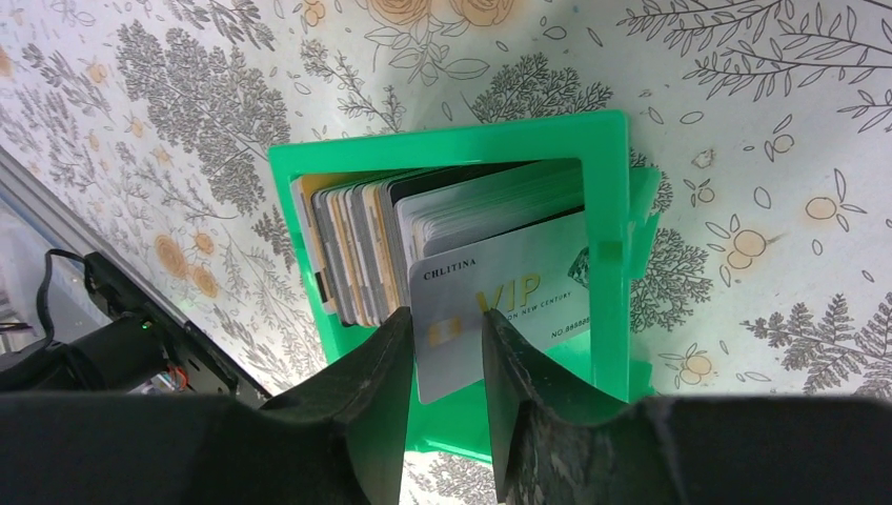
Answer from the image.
Q: Left or right of the claw is the card at column 519, row 273?
A: Right!
Q: In the approach direction, what's the distance between the fingertips and the card at column 519, row 273 (mm)?
A: It's 7 millimeters.
